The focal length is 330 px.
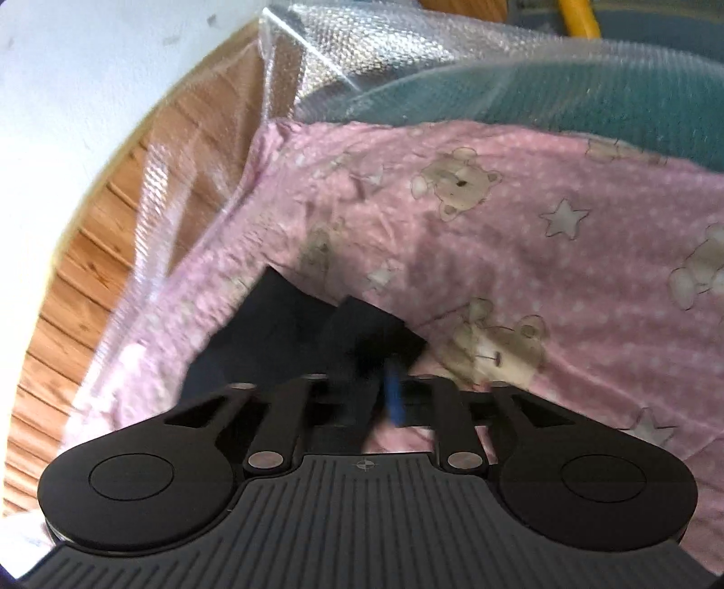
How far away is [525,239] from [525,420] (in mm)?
139

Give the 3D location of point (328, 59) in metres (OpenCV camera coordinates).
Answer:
(-0.068, -0.392, 0.496)

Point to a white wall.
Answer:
(67, 68)

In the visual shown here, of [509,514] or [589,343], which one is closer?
[509,514]

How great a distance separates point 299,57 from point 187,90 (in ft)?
0.68

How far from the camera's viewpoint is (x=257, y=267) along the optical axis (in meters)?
0.36

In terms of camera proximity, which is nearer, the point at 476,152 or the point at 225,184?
the point at 476,152

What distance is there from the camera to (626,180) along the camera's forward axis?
155 mm

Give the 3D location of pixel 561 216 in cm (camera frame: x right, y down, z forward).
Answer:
(11.3, -4.0, 17.3)

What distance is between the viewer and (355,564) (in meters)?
0.04

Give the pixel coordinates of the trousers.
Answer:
(289, 335)

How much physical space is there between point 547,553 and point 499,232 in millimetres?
186

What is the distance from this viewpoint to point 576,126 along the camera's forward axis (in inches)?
8.11

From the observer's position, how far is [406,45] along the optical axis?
444 mm

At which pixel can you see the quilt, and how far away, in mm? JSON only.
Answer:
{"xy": [543, 254], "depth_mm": 170}

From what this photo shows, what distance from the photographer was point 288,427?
0.224 ft

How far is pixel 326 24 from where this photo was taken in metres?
0.46

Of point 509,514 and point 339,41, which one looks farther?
point 339,41

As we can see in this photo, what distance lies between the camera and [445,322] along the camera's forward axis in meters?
0.19

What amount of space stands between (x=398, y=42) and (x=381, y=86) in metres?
0.10
